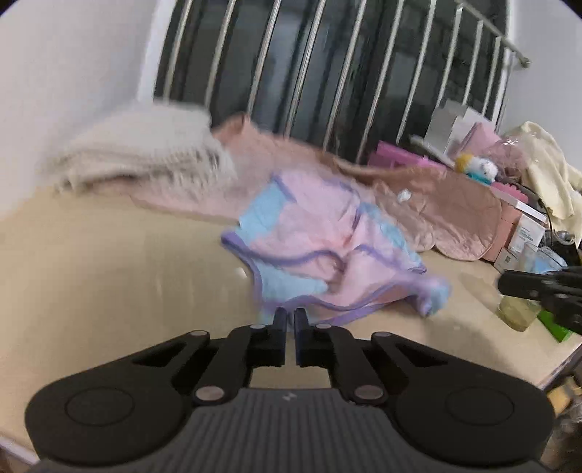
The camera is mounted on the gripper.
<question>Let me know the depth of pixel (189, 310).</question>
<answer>20.4 cm</answer>
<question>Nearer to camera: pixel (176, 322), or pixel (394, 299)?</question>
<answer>Pixel (176, 322)</answer>
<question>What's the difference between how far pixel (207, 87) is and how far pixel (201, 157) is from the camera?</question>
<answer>28.2 cm</answer>
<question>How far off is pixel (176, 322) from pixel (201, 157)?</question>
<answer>29.7 cm</answer>
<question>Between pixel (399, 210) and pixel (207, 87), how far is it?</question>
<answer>63.8 cm</answer>
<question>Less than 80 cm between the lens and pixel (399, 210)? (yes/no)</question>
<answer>Yes</answer>
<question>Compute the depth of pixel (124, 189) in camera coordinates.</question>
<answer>37.6 cm</answer>
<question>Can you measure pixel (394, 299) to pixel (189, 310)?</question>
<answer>19.2 cm</answer>
